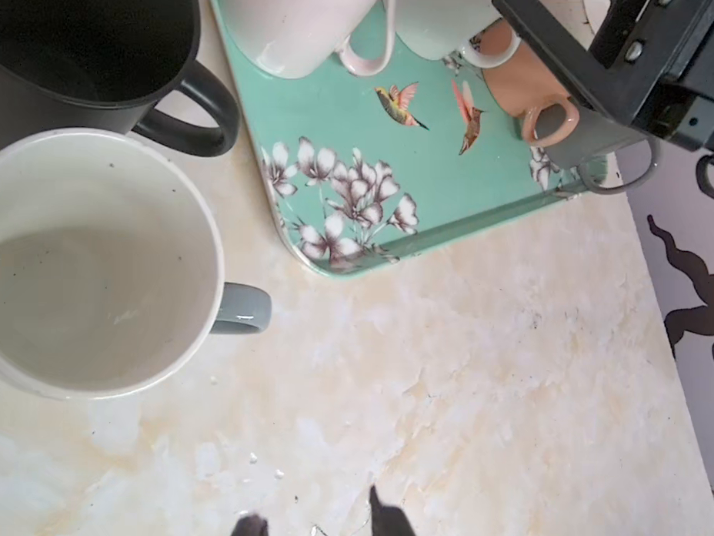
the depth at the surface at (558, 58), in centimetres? Close to 22.9 cm.
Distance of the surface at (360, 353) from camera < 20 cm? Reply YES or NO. NO.
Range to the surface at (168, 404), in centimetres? The camera is 25.8 cm from the surface at (168, 404).
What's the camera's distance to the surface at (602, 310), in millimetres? Approximately 558 mm.
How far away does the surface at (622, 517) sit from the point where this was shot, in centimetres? That's 50.4 cm.
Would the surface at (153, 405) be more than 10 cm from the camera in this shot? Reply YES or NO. YES.
